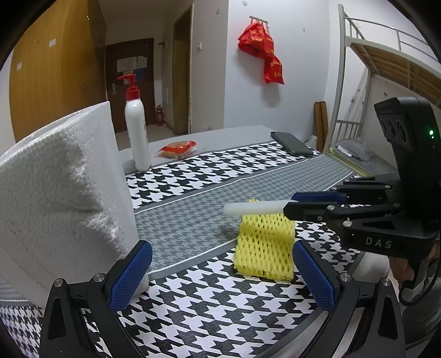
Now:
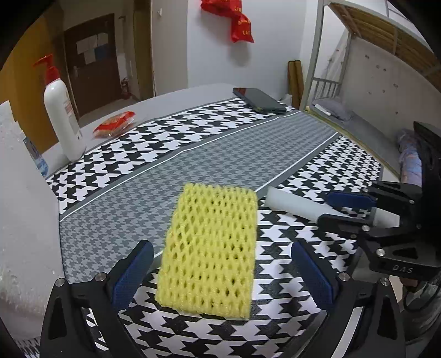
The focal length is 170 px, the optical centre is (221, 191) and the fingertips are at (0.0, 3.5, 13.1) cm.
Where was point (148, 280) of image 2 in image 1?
[223, 256]
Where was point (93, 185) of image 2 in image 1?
[167, 192]
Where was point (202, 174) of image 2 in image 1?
[257, 196]
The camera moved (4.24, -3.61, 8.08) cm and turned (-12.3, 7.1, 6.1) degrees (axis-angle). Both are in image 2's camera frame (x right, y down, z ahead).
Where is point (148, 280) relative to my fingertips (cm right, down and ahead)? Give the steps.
Same point in image 1: (223, 256)
Lens distortion: too large to triangulate
Depth ≈ 11.2 cm
Right of the camera ≈ -5.7 cm
Down from the camera ≈ 7.0 cm
From the fingertips = (right, down, depth) - fingertips = (-5.7, 7.0, 11.2) - (0.0, 3.5, 13.1) = (-5.7, 3.5, -1.9) cm
Between the fingers? no
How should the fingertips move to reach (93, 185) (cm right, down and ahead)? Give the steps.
Same point in image 1: (167, 192)
Lens distortion: too large to triangulate
Depth ≈ 17.4 cm
Right of the camera ≈ -16.7 cm
Down from the camera ≈ -0.8 cm
From the fingertips = (right, down, depth) - fingertips = (-16.7, -0.8, 17.4) - (0.0, 3.5, 13.1) = (-16.7, -4.3, 4.3) cm
Between the fingers? no
